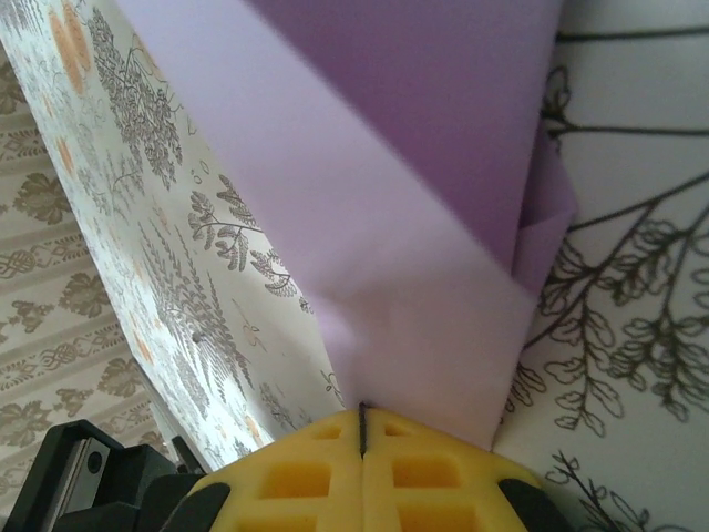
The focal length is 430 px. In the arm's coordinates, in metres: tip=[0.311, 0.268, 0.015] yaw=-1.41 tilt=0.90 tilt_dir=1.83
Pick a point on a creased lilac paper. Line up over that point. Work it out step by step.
Creased lilac paper: at (370, 124)
Where the gripper would land: (380, 418)
Gap right in the image ≈ 0.002 m
Gap up in the image ≈ 0.064 m
Image right, in the arm's axes = (cos(yaw), sin(yaw)) = (cos(-1.41), sin(-1.41)) = (0.160, -0.987)
Image up, in the arm's axes = (-sin(yaw), cos(yaw)) = (0.987, 0.160)
Move = gap right × image right + gap up × image up = 0.002 × (0.160, -0.987) + 0.064 × (0.987, 0.160) = (0.063, 0.008) m
Target = tip + move = (0.311, 0.268) + (0.063, 0.008) = (0.374, 0.276) m
Length of the move = √(0.063² + 0.008²) = 0.064 m
Lined up before moving (within 0.02 m)? 0.064 ≥ 0.02, so no
